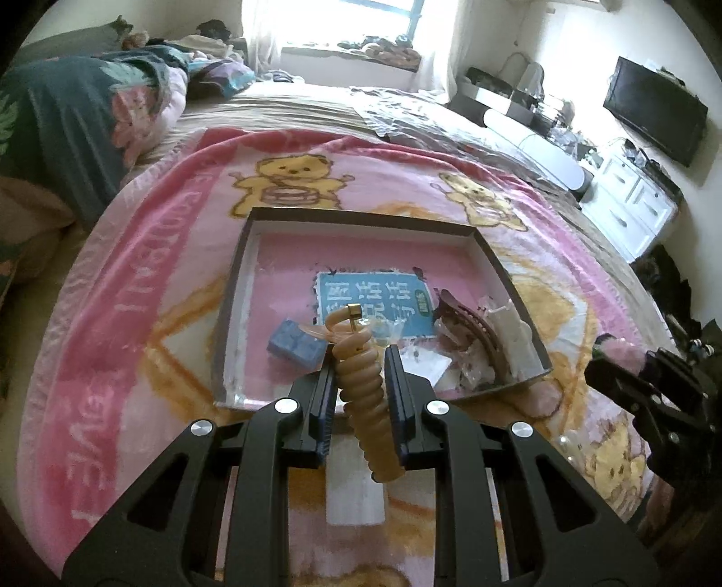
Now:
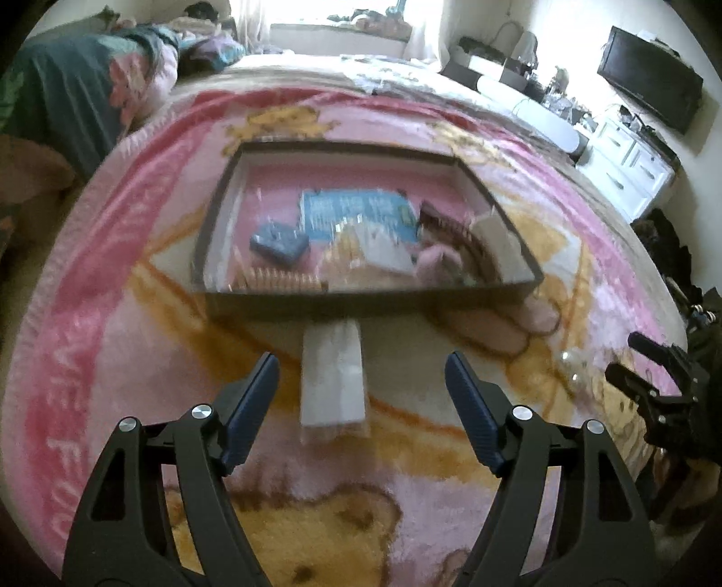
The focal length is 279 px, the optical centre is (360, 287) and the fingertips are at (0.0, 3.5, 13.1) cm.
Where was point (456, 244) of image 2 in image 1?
[471, 338]
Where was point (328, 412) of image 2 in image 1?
[350, 515]
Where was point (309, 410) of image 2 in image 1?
[333, 512]
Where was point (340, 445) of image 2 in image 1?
[361, 536]
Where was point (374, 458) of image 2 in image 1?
[389, 546]
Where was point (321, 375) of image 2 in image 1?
[345, 483]
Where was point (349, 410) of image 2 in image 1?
[370, 514]
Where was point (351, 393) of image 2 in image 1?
[372, 499]
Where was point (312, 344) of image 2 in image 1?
[334, 452]
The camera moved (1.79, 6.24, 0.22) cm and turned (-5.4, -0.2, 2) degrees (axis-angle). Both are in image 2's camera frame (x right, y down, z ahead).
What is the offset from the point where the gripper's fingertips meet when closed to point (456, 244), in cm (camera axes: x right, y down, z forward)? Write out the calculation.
Match in image 1: (471, 338)
Lens distortion: too large to triangulate
Estimated depth ≈ 23.7 cm
Right of the camera ≈ 8.6 cm
Down from the camera ≈ -3.8 cm
From the fingertips = (right, down, depth) - fingertips = (8.6, -3.8, 23.7) - (0.0, 3.5, 13.1) = (8.6, -7.3, 10.6) cm
Between the fingers? no
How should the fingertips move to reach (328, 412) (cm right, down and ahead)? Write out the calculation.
Match in image 1: (350, 515)
Lens distortion: too large to triangulate
Estimated depth ≈ 14.3 cm
Right of the camera ≈ -1.8 cm
Down from the camera ≈ 6.9 cm
From the fingertips = (right, down, depth) - fingertips = (-1.8, 6.9, 14.3) - (0.0, 3.5, 13.1) = (-1.8, 3.4, 1.2) cm
Between the fingers? no
